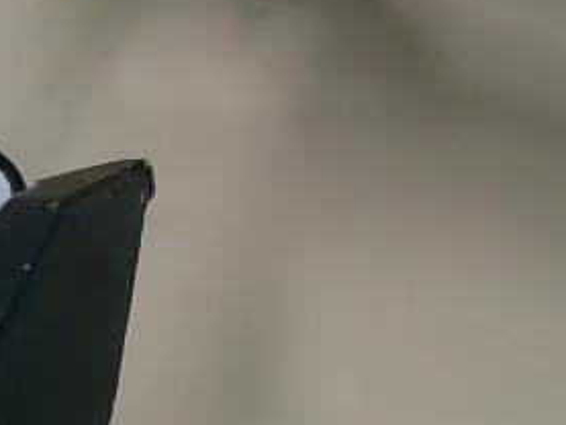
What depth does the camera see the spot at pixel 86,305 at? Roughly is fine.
Approximately 8cm
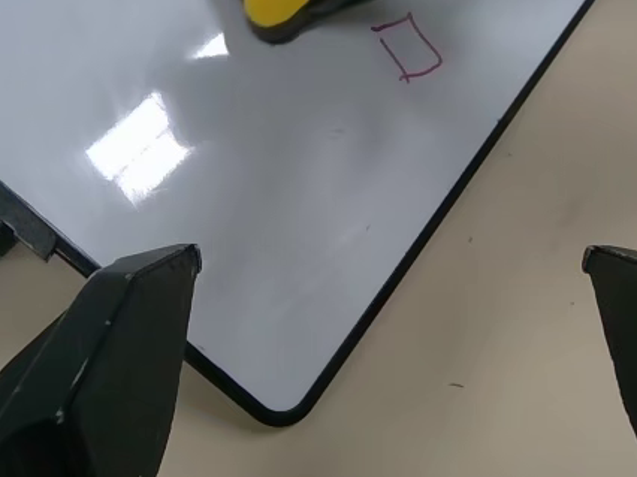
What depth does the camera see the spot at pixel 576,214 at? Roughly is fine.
Approximately 25cm
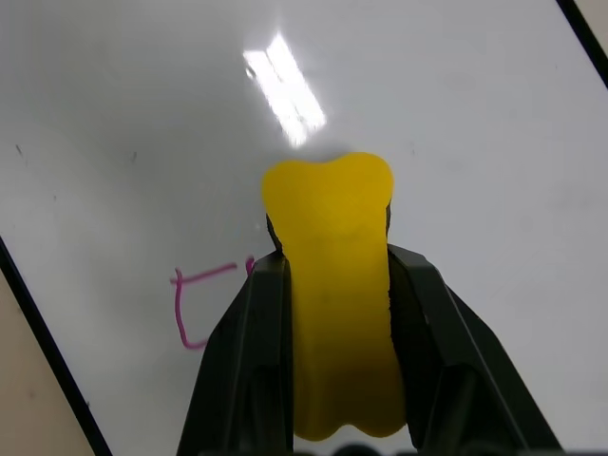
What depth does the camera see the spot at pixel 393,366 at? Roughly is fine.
Approximately 8cm
